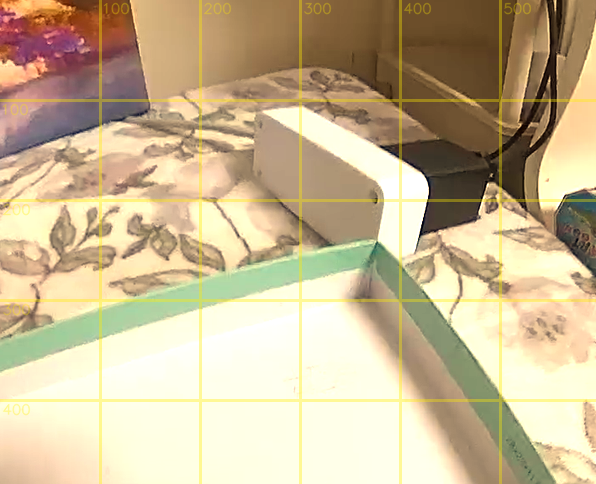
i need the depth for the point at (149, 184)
about 32.4 cm
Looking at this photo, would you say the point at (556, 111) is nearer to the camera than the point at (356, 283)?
no
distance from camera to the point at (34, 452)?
about 17.0 cm
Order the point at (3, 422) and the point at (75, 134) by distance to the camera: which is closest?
the point at (3, 422)
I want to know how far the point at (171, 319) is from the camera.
about 20.5 cm
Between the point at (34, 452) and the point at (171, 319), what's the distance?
about 7.7 cm
